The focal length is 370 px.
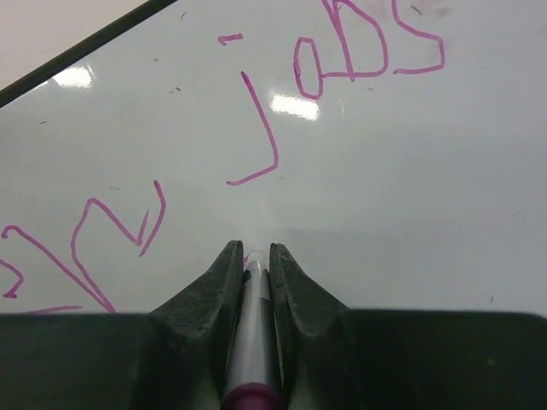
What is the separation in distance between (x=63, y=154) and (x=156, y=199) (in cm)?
4.5

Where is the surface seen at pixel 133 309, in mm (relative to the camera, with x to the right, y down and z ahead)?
(-70, 52, 183)

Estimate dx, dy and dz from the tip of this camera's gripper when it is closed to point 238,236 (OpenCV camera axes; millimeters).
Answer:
(-10, -3, 34)

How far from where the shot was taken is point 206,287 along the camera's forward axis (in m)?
0.095

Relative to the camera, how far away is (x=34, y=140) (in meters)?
0.160

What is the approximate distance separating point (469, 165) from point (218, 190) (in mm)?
130

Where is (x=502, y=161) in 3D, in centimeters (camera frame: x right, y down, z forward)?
(12.1, -2.3, 19.7)

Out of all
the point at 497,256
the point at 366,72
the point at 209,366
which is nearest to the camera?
the point at 209,366

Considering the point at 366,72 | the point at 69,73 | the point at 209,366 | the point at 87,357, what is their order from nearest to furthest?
the point at 87,357 → the point at 209,366 → the point at 69,73 → the point at 366,72

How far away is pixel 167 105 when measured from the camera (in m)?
0.166

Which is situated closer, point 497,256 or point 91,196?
point 91,196

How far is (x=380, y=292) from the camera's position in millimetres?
199

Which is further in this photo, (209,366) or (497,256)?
(497,256)

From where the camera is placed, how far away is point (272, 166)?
0.179 metres

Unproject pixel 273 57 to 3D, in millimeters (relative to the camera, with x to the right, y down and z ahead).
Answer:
(0, -67, 169)

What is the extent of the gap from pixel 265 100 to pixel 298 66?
0.022 metres

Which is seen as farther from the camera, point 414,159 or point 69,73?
point 414,159

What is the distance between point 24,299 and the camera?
17.4cm

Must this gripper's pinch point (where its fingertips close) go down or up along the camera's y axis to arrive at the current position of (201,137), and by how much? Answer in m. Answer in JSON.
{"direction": "up", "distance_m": 0.049}

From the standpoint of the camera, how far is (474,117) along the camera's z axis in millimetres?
190

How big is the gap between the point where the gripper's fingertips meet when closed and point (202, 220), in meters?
0.042

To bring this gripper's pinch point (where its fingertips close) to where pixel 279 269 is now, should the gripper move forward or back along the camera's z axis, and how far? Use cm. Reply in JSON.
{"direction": "back", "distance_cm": 4.0}

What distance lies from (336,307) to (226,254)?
0.053 m

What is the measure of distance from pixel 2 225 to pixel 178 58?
0.364 feet

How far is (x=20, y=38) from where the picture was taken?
15.1cm

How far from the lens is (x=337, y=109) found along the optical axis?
178mm

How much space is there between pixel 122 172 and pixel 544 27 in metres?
0.218
